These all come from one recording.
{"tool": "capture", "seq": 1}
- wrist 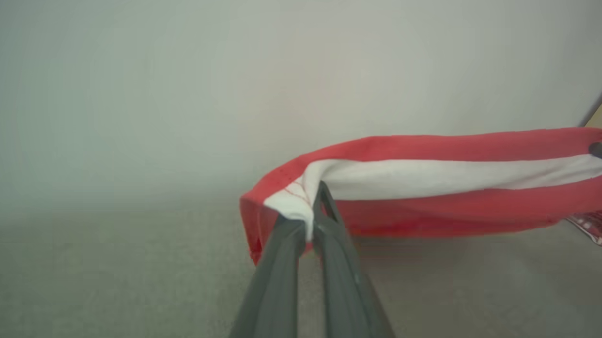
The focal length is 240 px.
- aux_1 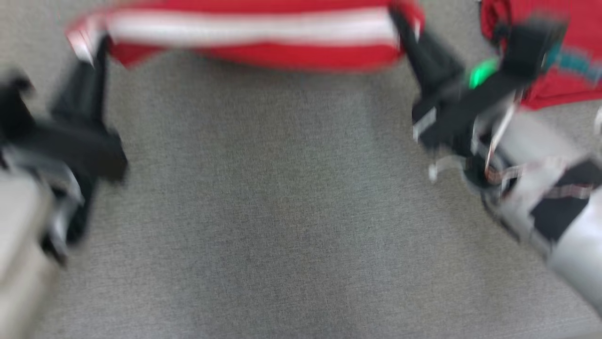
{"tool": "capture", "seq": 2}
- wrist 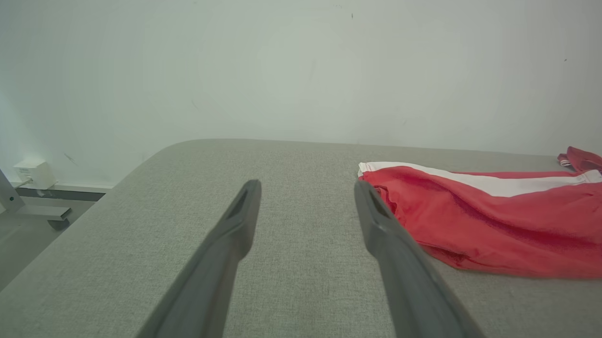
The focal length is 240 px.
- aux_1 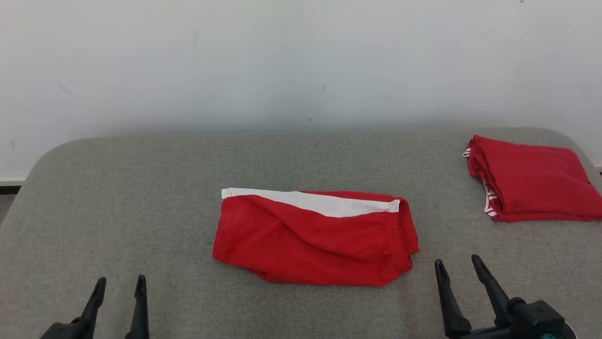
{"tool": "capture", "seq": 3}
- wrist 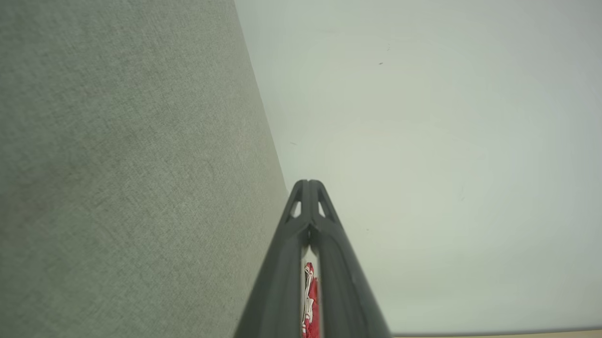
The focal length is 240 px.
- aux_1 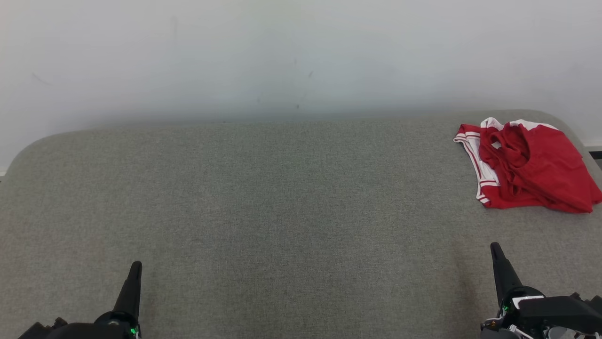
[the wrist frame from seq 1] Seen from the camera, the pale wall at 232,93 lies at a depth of 38 cm.
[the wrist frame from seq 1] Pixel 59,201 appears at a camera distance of 36 cm.
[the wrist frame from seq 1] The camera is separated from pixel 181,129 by 38 cm.
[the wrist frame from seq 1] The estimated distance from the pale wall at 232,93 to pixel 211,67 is 5 cm.
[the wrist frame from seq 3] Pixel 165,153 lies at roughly 17 cm from the camera.
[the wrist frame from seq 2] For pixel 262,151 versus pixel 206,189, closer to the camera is pixel 206,189.
